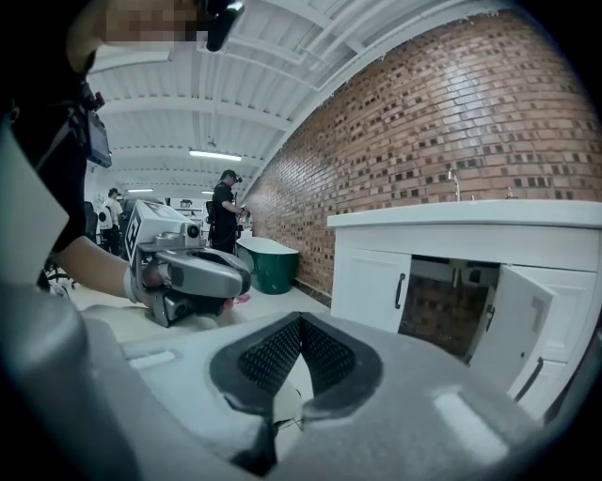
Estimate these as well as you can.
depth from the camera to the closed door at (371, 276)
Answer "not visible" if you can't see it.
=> 0.50 meters.
